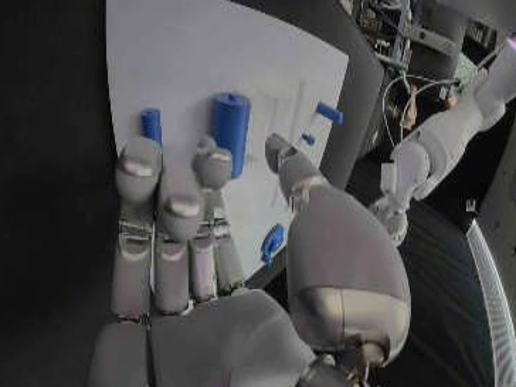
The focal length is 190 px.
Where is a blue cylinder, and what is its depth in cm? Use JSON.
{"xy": [228, 112], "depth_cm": 14.3}
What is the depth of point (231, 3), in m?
0.130
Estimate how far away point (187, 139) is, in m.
0.159
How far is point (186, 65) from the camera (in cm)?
13.0
